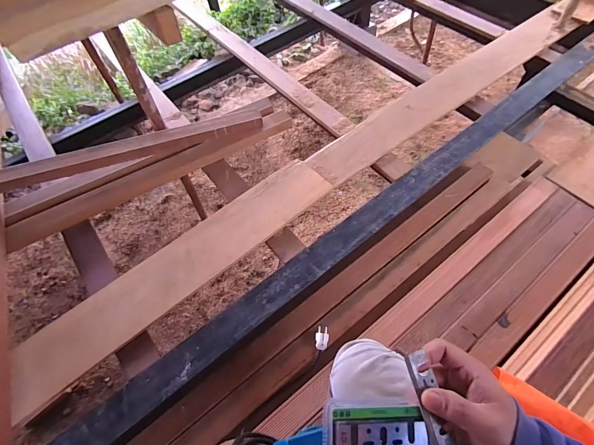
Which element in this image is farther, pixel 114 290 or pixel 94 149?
pixel 94 149

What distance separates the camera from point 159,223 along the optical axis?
2193 millimetres

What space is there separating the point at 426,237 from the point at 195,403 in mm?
842

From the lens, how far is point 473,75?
1.309 metres

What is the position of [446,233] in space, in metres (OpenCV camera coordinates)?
(0.502, 0.038, 1.020)

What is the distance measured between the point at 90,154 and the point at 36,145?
39.8 cm

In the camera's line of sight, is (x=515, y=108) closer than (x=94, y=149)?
No

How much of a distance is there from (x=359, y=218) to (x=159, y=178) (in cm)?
80.4

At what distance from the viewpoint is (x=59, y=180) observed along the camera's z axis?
3.915 feet

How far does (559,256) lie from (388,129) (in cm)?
68.5

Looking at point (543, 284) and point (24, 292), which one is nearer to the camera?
point (543, 284)

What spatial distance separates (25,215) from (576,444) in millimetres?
1470

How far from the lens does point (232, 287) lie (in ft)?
6.254

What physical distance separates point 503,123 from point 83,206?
161.9cm

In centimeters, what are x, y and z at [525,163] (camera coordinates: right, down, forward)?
(91.9, -23.9, 120.7)

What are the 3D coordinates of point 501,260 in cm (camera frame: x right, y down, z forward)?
(64.2, 11.9, 95.1)

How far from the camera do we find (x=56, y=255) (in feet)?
7.238

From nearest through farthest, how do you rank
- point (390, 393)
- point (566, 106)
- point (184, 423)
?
1. point (390, 393)
2. point (184, 423)
3. point (566, 106)

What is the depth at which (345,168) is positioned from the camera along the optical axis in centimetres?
110.6

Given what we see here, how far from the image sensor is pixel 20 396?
0.789 m

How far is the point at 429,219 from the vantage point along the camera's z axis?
1053 mm

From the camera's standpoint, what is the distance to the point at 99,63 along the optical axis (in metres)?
2.025

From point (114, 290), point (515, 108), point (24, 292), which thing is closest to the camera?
point (114, 290)
